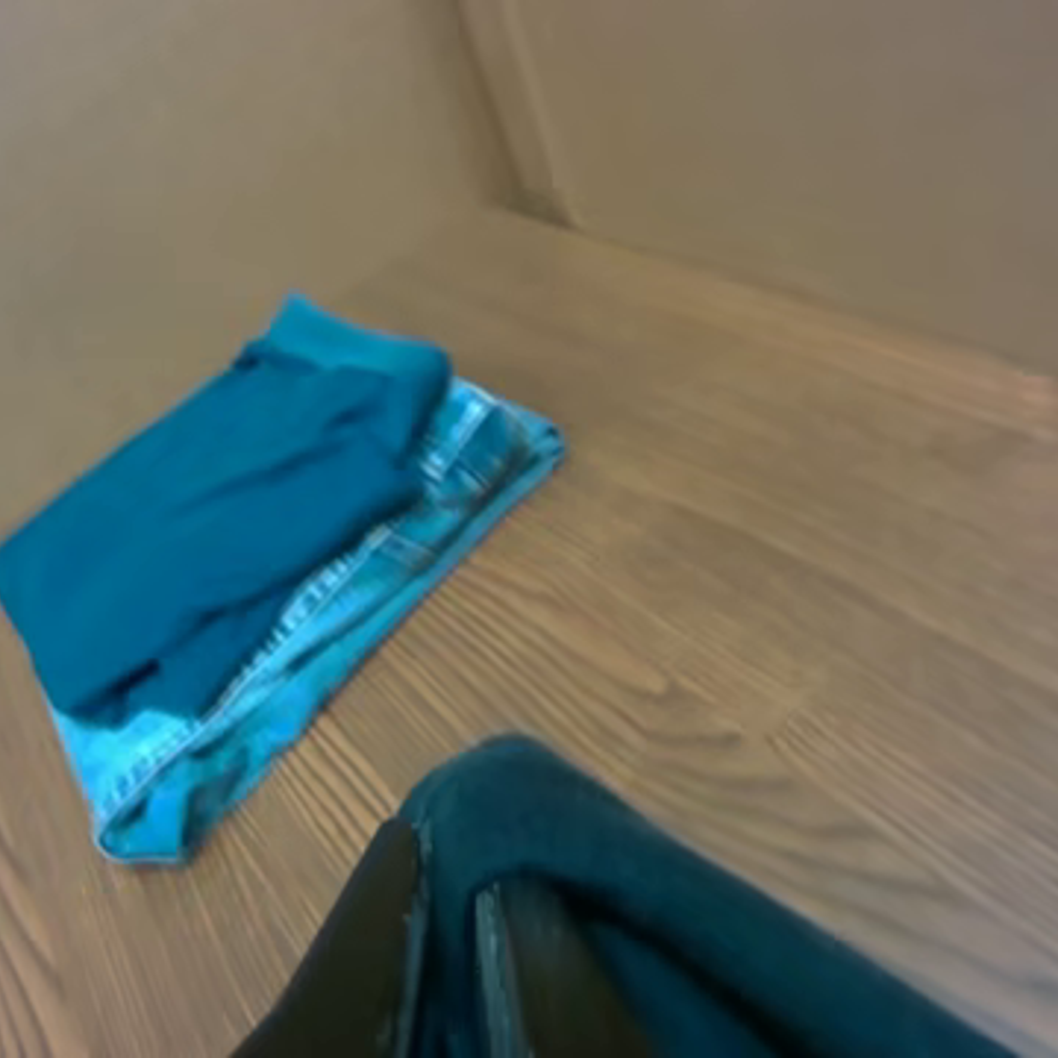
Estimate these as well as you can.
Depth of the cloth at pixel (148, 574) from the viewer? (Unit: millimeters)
487 mm.
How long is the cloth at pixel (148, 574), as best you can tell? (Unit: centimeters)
26.4 cm.
